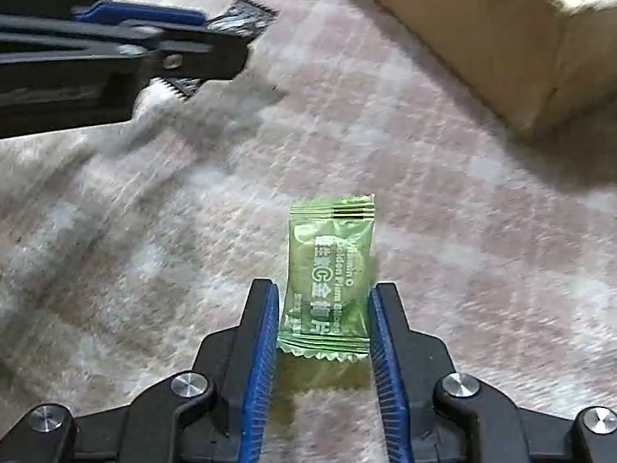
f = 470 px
Question: If someone looks at a mirrored copy of this photo, which side, left or right, should they search for the cardboard box seen at (536, 61)?
Answer: Left.

Question: Which image direction, left or right, takes a centred tool toward the cardboard box seen at (536, 61)?
Answer: Right.

